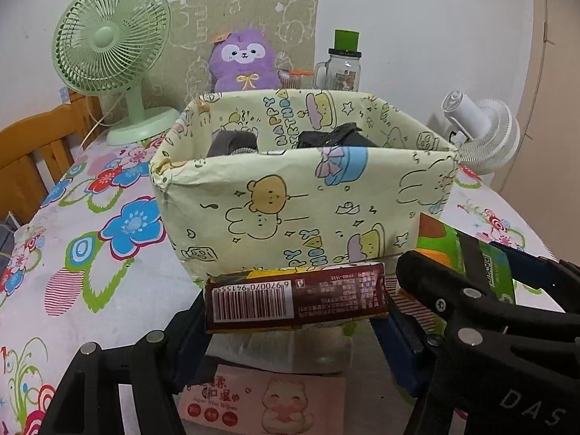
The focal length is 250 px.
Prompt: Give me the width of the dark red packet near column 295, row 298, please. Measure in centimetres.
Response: 2.1 centimetres.

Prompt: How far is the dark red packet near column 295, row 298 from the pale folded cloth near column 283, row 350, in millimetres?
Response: 57 millimetres.

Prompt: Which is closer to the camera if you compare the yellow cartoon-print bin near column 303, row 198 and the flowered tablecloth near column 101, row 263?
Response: The yellow cartoon-print bin.

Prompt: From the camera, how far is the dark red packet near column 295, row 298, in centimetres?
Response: 8.9 centimetres.

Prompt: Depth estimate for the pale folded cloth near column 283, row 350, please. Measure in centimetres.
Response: 12.6 centimetres.

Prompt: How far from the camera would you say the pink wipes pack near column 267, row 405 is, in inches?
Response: 4.1 inches.

